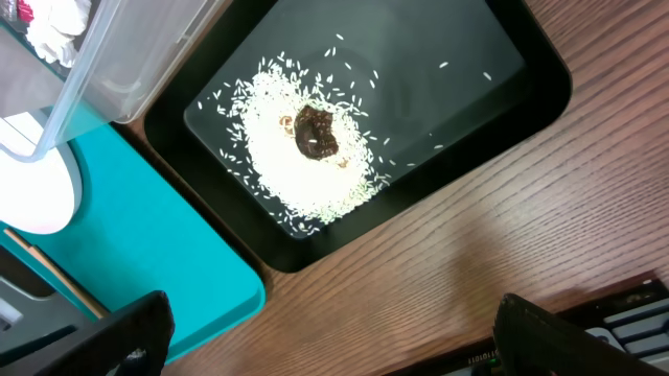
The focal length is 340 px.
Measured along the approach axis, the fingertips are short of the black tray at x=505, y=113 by 0.17 metres.
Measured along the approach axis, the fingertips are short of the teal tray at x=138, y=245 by 0.27 metres.
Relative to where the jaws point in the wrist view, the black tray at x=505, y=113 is 0.02 metres up.
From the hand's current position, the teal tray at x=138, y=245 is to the left.
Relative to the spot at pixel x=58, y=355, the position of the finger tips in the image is higher.
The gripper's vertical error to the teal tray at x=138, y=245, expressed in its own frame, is 0.16 metres down.
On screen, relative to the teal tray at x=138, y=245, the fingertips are lower.
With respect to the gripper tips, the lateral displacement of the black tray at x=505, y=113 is 0.12 metres to the right.
